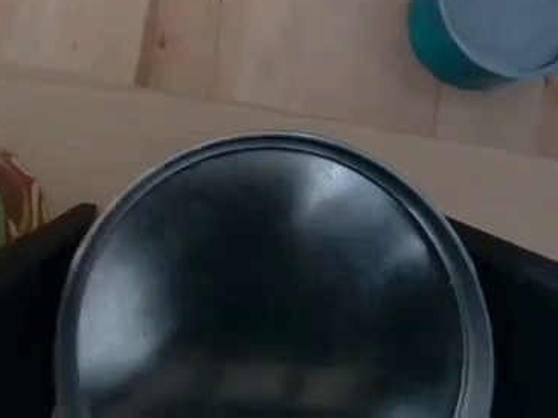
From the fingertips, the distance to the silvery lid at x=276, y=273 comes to 2.9 cm.
